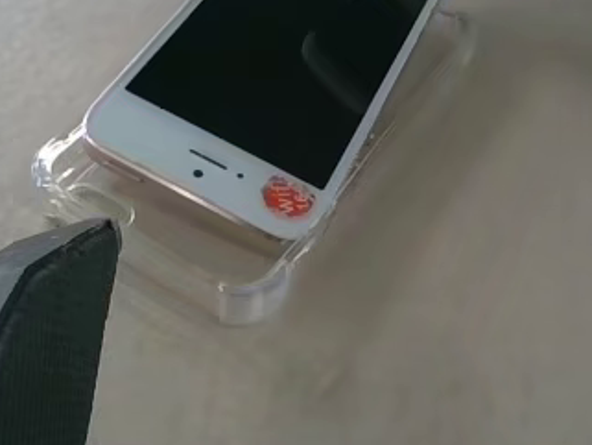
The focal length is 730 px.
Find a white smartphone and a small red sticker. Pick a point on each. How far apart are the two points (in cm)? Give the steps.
White smartphone: pixel (248, 106), depth ≈ 16.7 cm
Small red sticker: pixel (284, 198), depth ≈ 15.5 cm
Offset in the image plane ≈ 2.3 cm
Depth offset = 16.7 - 15.5 = 1.2 cm
Total distance = √(offset in the image plane² + depth offset²) = √(2.3² + 1.2²) = 2.6 cm
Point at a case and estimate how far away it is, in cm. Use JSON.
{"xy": [194, 257], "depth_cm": 14.9}
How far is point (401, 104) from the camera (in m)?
0.192
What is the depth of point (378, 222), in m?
0.164
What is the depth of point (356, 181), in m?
0.172
